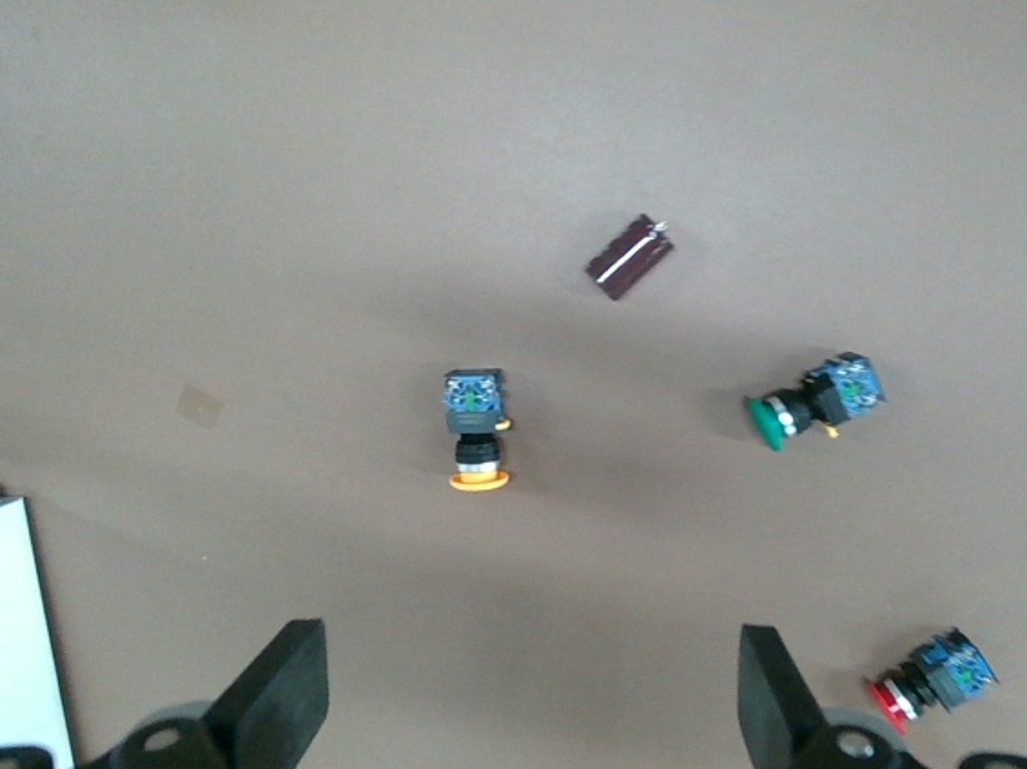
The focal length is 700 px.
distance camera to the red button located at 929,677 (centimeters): 48.0
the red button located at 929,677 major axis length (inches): 3.1
